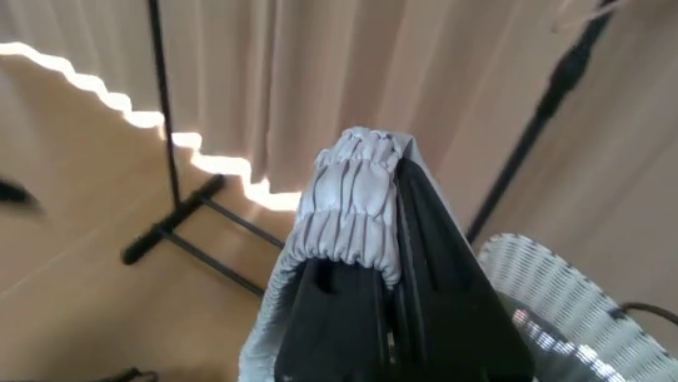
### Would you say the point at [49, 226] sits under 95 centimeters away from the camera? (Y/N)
N.

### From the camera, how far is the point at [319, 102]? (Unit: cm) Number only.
101.0

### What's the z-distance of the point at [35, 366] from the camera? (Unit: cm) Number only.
93.8

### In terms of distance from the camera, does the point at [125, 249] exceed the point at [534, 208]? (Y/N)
Y.

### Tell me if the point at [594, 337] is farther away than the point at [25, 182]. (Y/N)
N.

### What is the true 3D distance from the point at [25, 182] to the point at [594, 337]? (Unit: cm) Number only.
157.2

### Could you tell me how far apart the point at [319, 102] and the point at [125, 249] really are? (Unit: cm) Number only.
68.7

